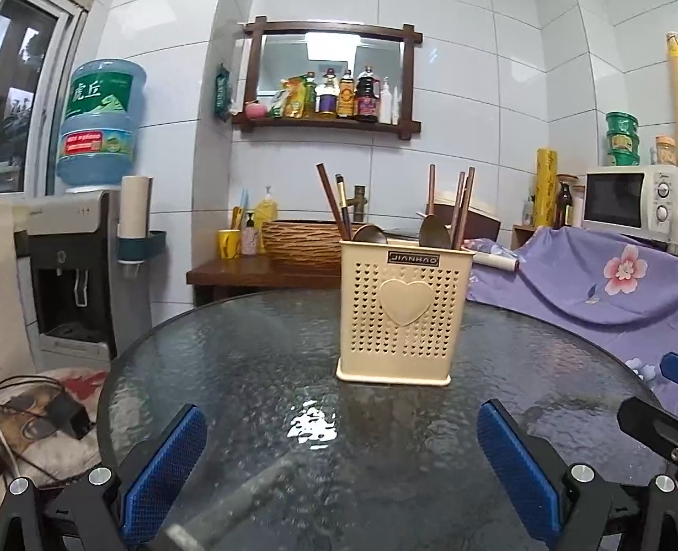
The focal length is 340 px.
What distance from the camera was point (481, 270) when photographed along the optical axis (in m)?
0.995

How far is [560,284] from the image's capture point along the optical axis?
91.0 cm

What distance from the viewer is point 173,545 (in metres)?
0.137

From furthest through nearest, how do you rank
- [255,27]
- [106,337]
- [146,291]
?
[255,27], [146,291], [106,337]

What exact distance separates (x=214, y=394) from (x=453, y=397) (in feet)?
0.859

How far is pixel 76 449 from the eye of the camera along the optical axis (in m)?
0.305

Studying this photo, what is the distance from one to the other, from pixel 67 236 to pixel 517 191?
5.803 ft

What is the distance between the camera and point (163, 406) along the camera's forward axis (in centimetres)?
29.2

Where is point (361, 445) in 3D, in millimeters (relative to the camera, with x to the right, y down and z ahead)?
(19, 144, 263)

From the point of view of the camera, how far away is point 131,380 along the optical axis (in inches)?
12.97

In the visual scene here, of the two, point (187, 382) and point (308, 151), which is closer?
point (187, 382)

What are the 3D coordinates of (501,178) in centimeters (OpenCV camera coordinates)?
(75.5, -47.0, 141.3)

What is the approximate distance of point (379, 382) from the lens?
0.370 m

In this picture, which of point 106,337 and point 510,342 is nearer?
point 510,342

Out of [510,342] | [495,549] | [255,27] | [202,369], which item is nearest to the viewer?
[495,549]

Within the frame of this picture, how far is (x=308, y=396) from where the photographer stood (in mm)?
339

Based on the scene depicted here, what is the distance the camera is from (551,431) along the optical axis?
0.269 m

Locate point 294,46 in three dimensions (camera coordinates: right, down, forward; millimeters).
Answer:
(-202, -1044, 1274)

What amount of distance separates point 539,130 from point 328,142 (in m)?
1.055

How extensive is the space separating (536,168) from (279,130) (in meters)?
1.220

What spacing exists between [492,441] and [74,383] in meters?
0.656

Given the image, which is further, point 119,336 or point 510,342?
point 119,336

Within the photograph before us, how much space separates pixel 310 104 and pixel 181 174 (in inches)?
23.95
